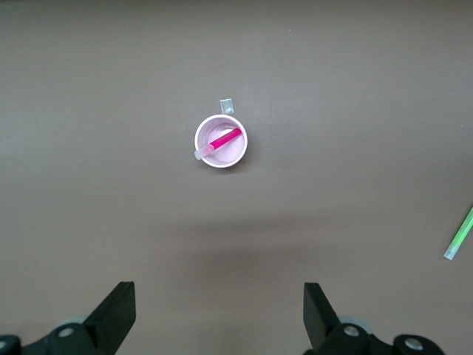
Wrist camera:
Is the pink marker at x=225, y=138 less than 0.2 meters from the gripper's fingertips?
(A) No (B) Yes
A
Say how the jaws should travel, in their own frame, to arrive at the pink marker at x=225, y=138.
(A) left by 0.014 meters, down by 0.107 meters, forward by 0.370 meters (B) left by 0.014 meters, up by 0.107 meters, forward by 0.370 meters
B
